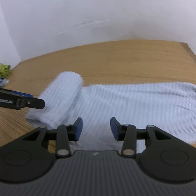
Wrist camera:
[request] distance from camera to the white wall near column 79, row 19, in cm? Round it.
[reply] 64 cm
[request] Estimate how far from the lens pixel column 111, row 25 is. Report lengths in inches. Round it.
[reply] 25 in
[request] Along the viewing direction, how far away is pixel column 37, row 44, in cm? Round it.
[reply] 83 cm
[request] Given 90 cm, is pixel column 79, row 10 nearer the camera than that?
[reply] yep
